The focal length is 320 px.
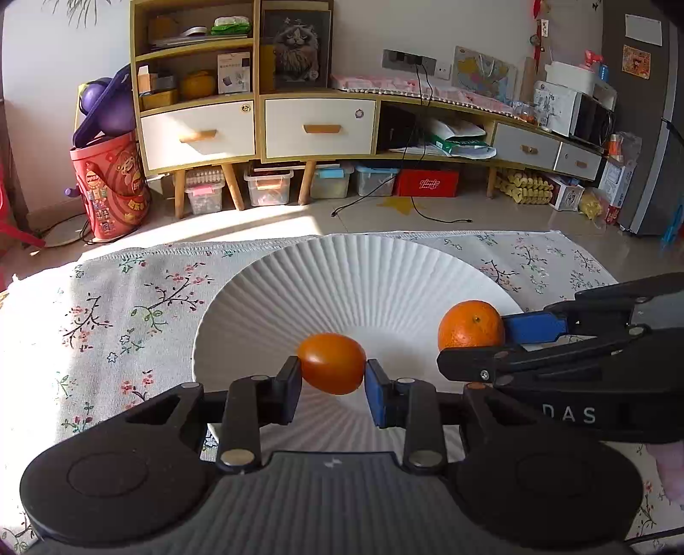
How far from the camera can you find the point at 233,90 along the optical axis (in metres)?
0.86

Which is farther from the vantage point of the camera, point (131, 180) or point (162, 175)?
point (162, 175)

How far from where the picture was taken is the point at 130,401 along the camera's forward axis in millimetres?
165

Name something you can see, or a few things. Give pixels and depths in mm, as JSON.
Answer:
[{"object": "wooden cabinet", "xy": [257, 124], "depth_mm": 847}, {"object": "mandarin", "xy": [470, 325], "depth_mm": 157}, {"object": "smooth orange tomato-like fruit", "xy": [332, 363], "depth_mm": 144}, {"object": "white ribbed plate", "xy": [355, 273], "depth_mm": 238}, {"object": "floral tablecloth", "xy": [120, 308], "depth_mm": 219}, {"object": "red bucket", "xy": [113, 188], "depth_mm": 820}]

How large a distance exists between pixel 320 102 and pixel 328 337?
0.92m

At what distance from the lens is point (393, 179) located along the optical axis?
114.7cm

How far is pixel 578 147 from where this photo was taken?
114.2 centimetres

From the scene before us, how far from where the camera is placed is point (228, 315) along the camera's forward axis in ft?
0.60

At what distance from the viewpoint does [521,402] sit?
0.282ft

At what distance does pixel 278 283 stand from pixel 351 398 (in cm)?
9.2

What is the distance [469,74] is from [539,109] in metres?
0.42

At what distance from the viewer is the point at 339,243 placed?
0.25 m

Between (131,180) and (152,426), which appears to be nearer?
(152,426)

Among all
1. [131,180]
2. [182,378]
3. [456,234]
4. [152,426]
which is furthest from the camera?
[131,180]

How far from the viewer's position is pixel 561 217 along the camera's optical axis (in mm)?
1295

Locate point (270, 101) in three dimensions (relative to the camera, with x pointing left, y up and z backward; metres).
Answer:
(0.184, 0.565, -0.810)

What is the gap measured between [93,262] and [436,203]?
119.6cm

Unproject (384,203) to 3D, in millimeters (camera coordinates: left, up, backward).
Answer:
(-194, 334, -1154)
